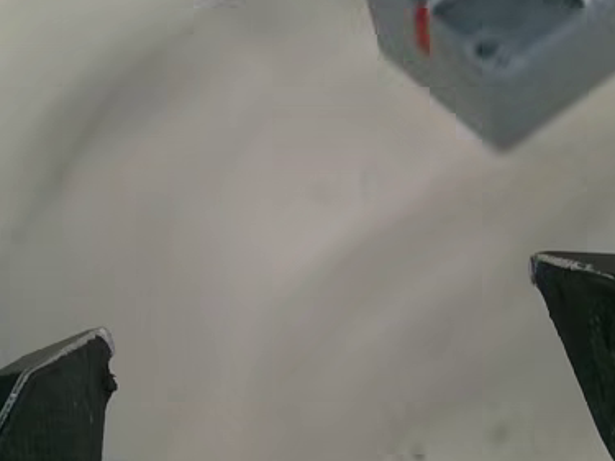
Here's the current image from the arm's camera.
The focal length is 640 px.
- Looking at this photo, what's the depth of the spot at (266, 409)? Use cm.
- 20.1 cm.
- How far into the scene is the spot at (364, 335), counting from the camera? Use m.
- 0.208 m.
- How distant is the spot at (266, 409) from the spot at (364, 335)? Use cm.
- 3.9 cm.
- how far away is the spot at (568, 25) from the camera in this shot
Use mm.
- 211 mm.
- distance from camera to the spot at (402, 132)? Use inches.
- 9.7 in.
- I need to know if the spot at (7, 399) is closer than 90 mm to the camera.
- Yep.
